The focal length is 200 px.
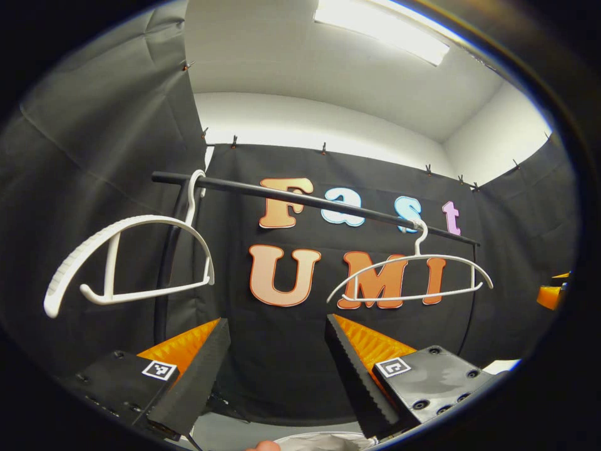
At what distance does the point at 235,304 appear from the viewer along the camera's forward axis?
0.881 metres

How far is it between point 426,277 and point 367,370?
109.6cm

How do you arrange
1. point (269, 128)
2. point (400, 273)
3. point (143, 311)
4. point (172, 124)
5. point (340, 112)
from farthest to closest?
point (340, 112) > point (269, 128) > point (400, 273) > point (172, 124) > point (143, 311)

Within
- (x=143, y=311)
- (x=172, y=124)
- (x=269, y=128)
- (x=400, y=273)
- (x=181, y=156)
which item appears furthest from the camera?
(x=269, y=128)

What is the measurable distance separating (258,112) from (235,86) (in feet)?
2.093

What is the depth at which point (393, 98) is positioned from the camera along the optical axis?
5.330ft

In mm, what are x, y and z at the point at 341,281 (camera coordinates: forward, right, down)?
(907, 200, 300)

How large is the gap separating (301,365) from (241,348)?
316 mm

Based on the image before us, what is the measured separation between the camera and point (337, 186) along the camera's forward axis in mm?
1085

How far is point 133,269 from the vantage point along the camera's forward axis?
0.471 metres

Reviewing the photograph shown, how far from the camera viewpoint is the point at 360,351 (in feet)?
0.289

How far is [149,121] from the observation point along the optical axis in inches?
17.26

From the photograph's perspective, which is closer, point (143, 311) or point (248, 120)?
point (143, 311)

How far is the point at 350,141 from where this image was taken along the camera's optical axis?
1.648m

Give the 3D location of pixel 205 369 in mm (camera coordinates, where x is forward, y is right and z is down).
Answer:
(72, -48, 89)

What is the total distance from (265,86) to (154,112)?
1820 millimetres

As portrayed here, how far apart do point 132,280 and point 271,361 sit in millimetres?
764

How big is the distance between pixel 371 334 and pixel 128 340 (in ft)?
2.431

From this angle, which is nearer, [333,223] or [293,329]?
[293,329]

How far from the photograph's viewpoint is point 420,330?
78.4 cm

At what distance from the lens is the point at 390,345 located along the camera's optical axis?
0.089 m

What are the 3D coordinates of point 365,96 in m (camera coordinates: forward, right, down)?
(1.701, 0.781, -1.601)

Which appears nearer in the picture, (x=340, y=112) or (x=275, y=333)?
(x=275, y=333)
